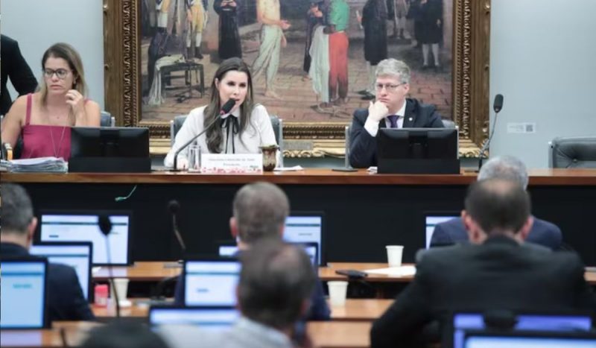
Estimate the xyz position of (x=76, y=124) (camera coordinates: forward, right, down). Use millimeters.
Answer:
(14828, -1480, -328)

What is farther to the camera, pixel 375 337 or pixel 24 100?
pixel 24 100

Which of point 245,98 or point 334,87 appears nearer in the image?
point 245,98

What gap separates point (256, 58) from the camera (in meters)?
19.4

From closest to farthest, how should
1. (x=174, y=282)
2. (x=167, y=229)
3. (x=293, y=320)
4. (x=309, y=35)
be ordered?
(x=293, y=320) → (x=174, y=282) → (x=167, y=229) → (x=309, y=35)

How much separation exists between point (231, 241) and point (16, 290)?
2.20 metres

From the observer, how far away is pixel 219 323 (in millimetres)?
6801

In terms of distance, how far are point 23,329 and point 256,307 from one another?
2.64 m

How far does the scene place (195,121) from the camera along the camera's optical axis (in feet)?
49.7

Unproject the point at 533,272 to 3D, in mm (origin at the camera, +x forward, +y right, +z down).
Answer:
(7152, 757, 317)

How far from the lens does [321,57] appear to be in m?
19.4

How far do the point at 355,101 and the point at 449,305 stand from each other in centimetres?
1233

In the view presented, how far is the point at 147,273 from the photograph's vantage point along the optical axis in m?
10.8

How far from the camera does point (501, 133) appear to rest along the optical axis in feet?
64.1

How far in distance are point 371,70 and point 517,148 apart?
4.81 ft

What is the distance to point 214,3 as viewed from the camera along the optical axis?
760 inches

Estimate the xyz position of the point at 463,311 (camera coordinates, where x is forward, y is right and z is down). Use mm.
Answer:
(6477, 484, 400)

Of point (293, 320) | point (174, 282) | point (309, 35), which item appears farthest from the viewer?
point (309, 35)

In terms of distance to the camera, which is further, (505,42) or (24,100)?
(505,42)

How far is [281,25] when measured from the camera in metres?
19.4

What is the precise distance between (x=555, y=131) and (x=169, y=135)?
341 cm

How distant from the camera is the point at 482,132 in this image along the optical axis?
1930 centimetres

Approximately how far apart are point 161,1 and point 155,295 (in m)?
9.50
